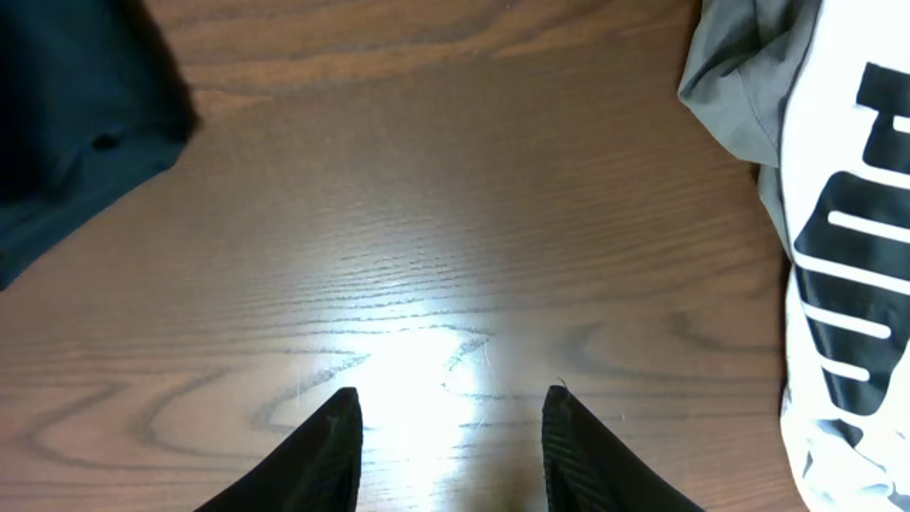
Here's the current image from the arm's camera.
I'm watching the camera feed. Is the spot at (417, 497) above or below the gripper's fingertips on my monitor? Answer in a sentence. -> The spot at (417, 497) appears below the gripper's fingertips in the picture.
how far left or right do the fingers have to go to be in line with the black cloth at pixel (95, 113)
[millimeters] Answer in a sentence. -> The side offset from the fingertips to the black cloth at pixel (95, 113) works out to 222mm to the left.
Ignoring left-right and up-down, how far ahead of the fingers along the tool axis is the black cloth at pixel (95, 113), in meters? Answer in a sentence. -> Along the gripper's pointing direction, the black cloth at pixel (95, 113) lies ahead of the fingertips by 0.221m.
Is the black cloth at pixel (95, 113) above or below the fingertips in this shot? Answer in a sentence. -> The black cloth at pixel (95, 113) appears above the fingertips in the shot.
